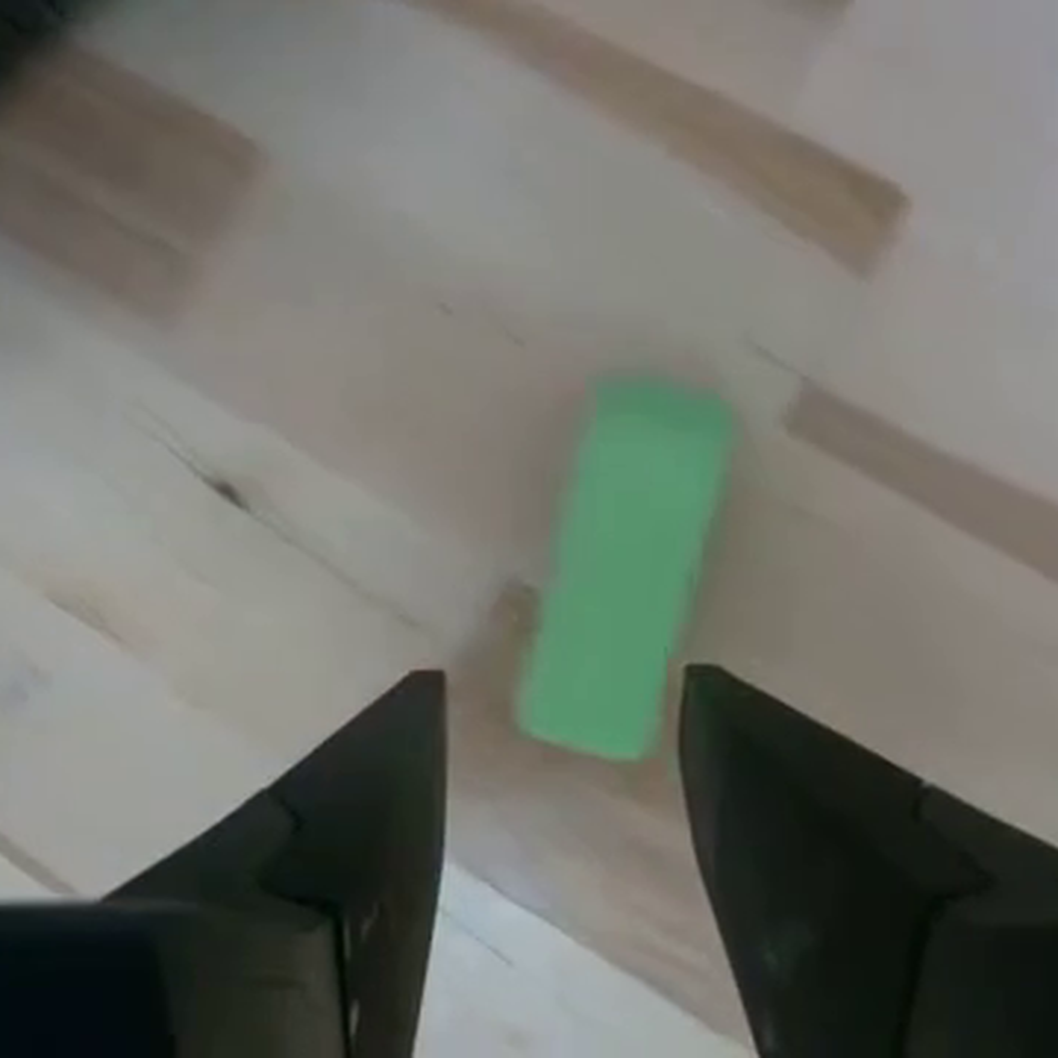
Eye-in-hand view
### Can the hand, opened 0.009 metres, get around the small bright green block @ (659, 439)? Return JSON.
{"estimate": false}

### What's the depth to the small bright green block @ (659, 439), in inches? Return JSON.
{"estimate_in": 5.9}

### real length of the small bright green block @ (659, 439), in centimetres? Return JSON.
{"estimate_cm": 6.1}

